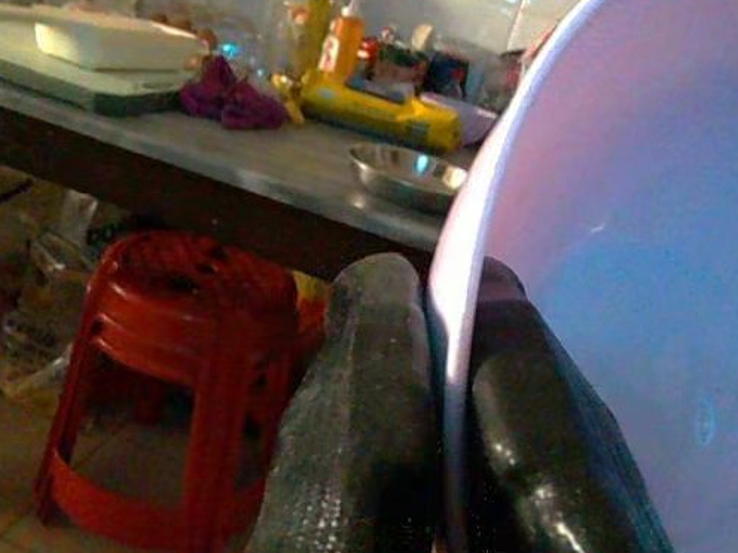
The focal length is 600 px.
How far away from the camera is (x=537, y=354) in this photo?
66 mm

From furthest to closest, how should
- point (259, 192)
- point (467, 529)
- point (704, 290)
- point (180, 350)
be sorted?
point (180, 350)
point (259, 192)
point (704, 290)
point (467, 529)

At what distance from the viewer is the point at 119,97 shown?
629 millimetres

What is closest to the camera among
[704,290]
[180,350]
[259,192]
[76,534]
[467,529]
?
[467,529]

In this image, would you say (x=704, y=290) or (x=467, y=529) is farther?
(x=704, y=290)

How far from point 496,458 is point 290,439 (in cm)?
2.0

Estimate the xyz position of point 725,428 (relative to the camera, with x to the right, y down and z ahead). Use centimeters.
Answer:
(8.1, 3.5, 13.9)

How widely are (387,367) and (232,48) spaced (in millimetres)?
1167

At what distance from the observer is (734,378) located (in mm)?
139

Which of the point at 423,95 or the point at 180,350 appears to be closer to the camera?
the point at 180,350

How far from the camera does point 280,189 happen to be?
569 mm

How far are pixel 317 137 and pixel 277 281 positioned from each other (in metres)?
0.253

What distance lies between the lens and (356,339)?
68 mm

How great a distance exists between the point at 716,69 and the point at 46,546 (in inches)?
44.81

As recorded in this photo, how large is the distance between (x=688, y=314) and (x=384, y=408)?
0.104 meters

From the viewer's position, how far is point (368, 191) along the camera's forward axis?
615mm

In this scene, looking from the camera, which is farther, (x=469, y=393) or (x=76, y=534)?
(x=76, y=534)

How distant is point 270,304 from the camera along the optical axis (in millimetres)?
887

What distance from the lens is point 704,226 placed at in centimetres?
13.4

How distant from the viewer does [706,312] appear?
13.7cm

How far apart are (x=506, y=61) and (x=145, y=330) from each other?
77.9cm

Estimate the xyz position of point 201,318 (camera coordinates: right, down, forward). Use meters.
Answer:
(-0.232, 0.057, 0.830)

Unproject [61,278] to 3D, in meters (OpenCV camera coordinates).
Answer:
(-0.551, 0.003, 1.069)
